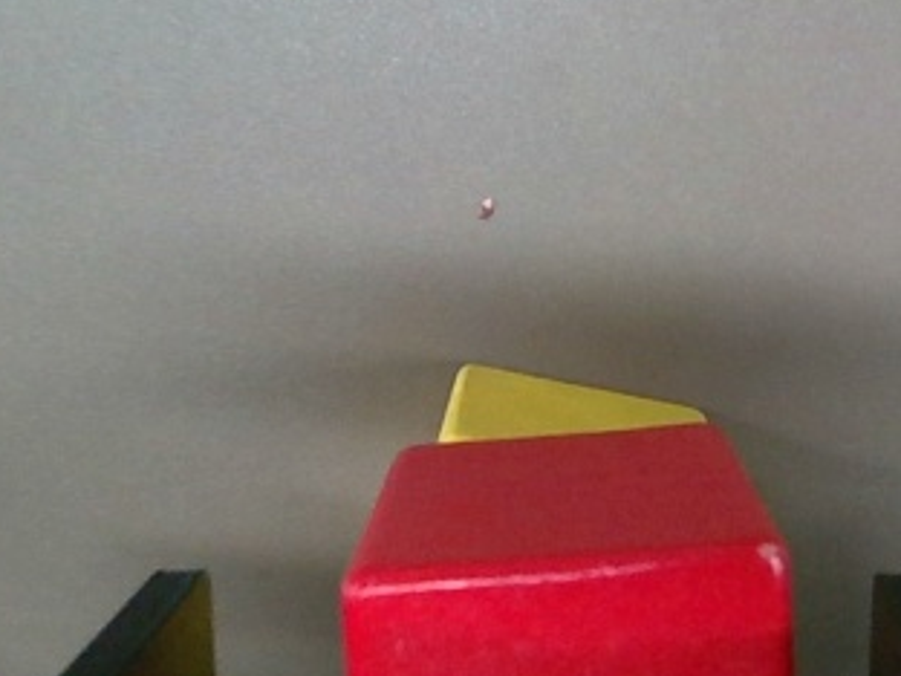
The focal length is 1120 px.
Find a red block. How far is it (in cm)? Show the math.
Pixel: (570, 599)
Edge pixels: (348, 654), (790, 639)
Apparent size = √((790 − 348)² + (654 − 639)²) = 442 px
Physical size ≈ 5.1 cm
Depth = focal length × physical size / apparent size = 1120 × 5.1 / 442 = 12.9 cm
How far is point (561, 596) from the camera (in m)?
0.128
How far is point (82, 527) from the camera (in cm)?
21.5
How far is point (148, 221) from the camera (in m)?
0.212
